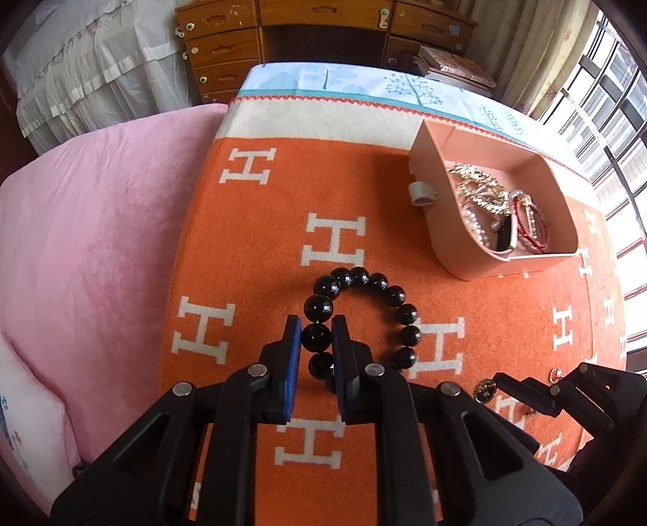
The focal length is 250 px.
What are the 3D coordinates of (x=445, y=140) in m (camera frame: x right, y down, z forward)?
(0.123, -0.109, 0.198)

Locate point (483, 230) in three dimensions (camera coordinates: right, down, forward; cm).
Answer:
(15.1, -2.1, 18.9)

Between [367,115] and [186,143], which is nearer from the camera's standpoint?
[367,115]

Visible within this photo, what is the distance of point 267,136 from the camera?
230 mm

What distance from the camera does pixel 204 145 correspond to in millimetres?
391

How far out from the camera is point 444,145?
0.205 meters

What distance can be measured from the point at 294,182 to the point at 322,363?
0.151 meters

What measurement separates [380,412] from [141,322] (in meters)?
0.354

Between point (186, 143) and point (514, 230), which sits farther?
point (186, 143)

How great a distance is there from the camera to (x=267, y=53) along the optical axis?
79.1 cm

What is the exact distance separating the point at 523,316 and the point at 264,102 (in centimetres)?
35.8

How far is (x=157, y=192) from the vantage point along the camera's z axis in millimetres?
356

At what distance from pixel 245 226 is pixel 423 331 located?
159mm

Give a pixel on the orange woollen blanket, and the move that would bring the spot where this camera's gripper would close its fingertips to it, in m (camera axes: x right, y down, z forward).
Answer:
[251,243], offset (-0.051, -0.043, 0.057)

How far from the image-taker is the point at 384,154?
225mm

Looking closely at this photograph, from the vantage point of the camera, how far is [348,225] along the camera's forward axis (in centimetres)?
19.4

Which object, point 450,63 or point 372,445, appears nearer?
point 372,445

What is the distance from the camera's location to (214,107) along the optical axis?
0.439 m
